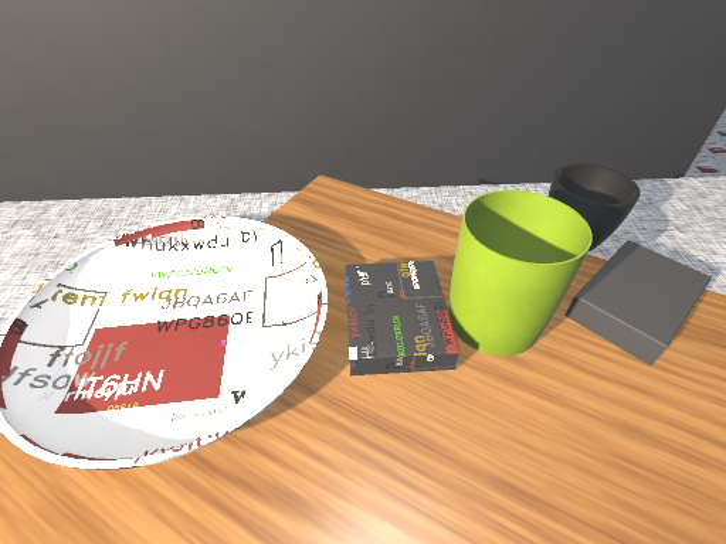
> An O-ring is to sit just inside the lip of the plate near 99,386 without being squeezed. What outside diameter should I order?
Roughly 197 millimetres
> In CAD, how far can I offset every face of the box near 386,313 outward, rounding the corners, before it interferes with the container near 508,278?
Roughly 3 millimetres
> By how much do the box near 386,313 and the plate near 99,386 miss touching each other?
Roughly 13 millimetres
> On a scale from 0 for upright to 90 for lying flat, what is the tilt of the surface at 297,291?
Roughly 67°
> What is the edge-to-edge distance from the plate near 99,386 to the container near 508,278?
Roughly 83 millimetres
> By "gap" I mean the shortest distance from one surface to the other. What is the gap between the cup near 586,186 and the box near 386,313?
Roughly 111 millimetres
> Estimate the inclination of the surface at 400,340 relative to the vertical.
Roughly 90°
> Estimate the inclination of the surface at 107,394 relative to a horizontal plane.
Roughly 0°
